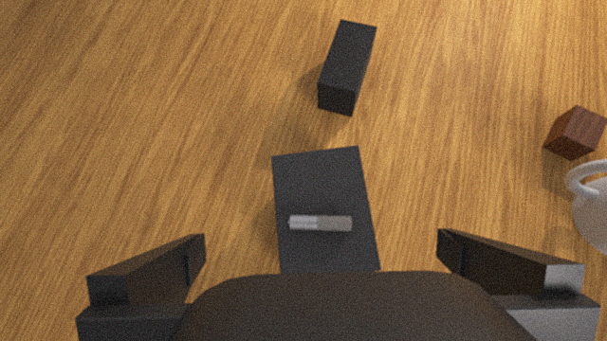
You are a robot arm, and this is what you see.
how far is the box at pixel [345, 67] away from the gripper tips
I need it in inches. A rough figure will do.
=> 9 in.
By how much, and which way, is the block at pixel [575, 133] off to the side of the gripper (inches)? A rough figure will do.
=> Right by 10 in.
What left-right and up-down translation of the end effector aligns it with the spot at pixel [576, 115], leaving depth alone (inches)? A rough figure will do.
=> Right by 10 in / up by 2 in.
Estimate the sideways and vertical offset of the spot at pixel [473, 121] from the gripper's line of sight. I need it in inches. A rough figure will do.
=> Right by 7 in / up by 2 in.
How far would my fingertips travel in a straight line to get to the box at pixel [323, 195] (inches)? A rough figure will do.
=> 4 in.
